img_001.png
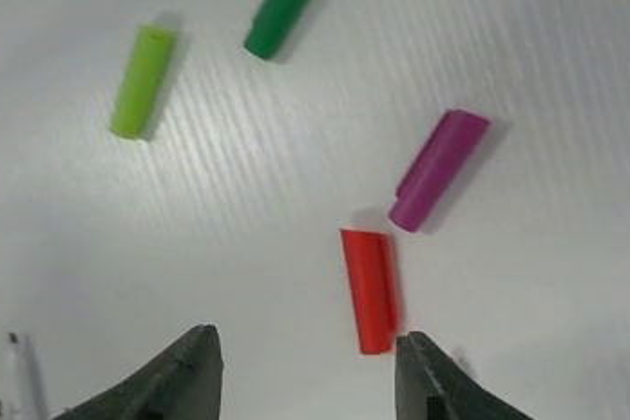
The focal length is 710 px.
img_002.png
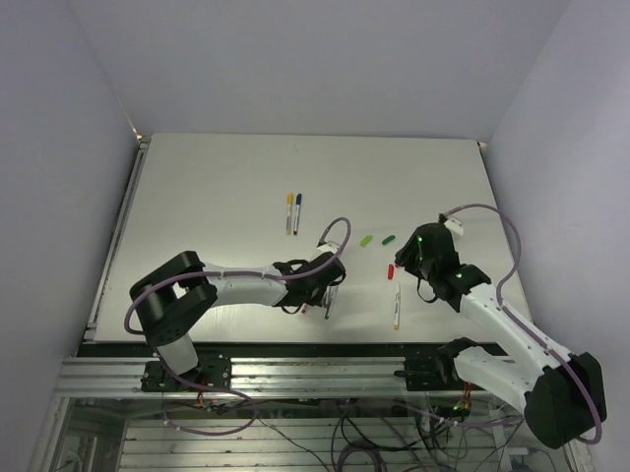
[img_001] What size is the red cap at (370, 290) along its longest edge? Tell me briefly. That's around 4.0 cm.
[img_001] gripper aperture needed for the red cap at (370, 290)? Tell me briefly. About 1.5 cm.
